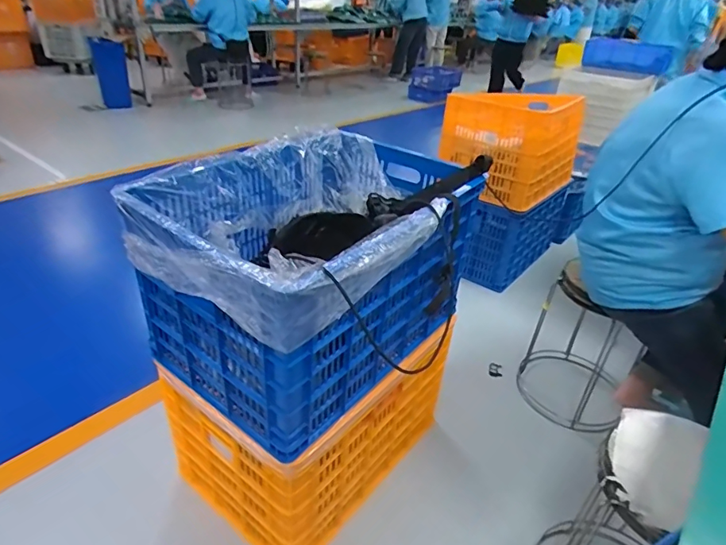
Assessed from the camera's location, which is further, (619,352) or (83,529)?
(619,352)

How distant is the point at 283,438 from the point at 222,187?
53.4 centimetres

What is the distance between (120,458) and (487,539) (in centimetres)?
115.8

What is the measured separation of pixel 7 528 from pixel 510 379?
148.7cm

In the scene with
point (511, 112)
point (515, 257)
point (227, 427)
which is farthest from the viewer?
point (515, 257)

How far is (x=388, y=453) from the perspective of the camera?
4.246ft

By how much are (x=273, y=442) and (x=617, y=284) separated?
920 mm

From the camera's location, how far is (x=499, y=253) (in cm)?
205.5

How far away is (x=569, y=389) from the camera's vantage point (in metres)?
1.604

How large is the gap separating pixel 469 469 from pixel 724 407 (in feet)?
3.999

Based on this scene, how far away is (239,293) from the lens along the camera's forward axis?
73.4cm

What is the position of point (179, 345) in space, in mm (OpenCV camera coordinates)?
(-376, 149, 978)

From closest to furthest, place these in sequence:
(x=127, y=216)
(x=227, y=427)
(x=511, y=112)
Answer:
(x=127, y=216)
(x=227, y=427)
(x=511, y=112)

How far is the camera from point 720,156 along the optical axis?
0.935 metres

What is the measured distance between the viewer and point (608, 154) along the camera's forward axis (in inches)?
45.34

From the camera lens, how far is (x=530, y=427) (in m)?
1.641

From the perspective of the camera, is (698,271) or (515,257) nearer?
(698,271)

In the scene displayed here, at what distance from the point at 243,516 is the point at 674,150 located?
4.075ft

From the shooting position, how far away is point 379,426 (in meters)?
1.174

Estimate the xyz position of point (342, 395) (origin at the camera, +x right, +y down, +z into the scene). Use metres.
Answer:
(-0.041, 0.248, 0.963)

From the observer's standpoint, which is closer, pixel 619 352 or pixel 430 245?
pixel 430 245

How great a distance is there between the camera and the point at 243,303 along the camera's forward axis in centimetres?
73.7

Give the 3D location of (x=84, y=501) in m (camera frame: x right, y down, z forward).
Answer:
(-0.653, 0.537, 1.116)
